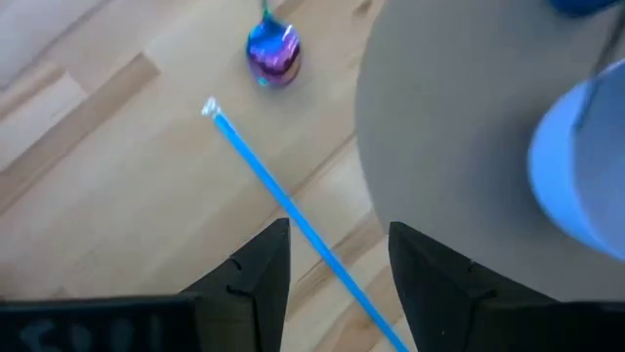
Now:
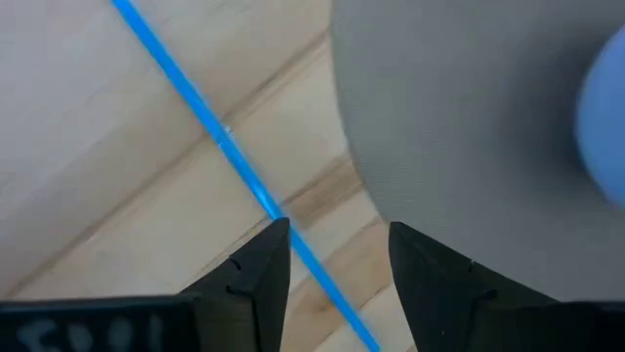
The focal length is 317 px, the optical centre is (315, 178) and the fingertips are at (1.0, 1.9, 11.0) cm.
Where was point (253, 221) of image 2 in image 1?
[313, 262]
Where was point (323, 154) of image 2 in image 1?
[357, 213]
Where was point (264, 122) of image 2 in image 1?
[317, 195]
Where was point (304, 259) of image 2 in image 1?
[349, 287]
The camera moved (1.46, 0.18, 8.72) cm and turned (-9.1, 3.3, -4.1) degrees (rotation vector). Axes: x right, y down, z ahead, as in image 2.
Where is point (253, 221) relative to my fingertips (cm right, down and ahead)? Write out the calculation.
Same point in image 1: (313, 262)
Lens distortion: small
Corrected for the turn = (313, 262) rotated by (9.1, -3.3, 4.1) degrees = (291, 209)
Disparity in x = 291 - 253 = 38 px
Pixels from centre = 291 - 315 = -24 px
Depth = (focal length × move right - pixels from centre × move ahead) / disparity = (317 × 1.46 - (-24) × 8.72) / 38 = (462.82 - (-209.28)) / 38 = 672.1 / 38 = 17.7 cm
Right of the camera = (x - centre x) × depth / focal length = (253 - 315) × 17.7 / 317 = -3.5 cm
Down from the camera = (y - centre y) × depth / focal length = (221 - 178) × 17.7 / 317 = 2.4 cm
From the fingertips = (right, down, depth) - fingertips = (-3.5, 2.4, 17.7) - (1.0, 1.9, 11.0) = (-4.5, 0.5, 6.7) cm
If I closed now, would that point be between the fingertips? no
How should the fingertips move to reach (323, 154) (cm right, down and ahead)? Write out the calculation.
Same point in image 1: (357, 213)
Lens distortion: small
Corrected for the turn = (357, 213) rotated by (9.1, -3.3, 4.1) degrees = (338, 165)
Disparity in x = 338 - 323 = 15 px
Pixels from centre = 338 - 315 = 23 px
Depth = (focal length × move right - pixels from centre × move ahead) / disparity = (317 × 1.46 - 23 × 8.72) / 15 = (462.82 - 200.56) / 15 = 262.26 / 15 = 17.5 cm
Right of the camera = (x - centre x) × depth / focal length = (323 - 315) × 17.5 / 317 = 0.4 cm
Down from the camera = (y - centre y) × depth / focal length = (154 - 178) × 17.5 / 317 = -1.3 cm
From the fingertips = (right, down, depth) - fingertips = (0.4, -1.3, 17.5) - (1.0, 1.9, 11.0) = (-0.6, -3.2, 6.5) cm
If I closed now, would that point be between the fingertips? no
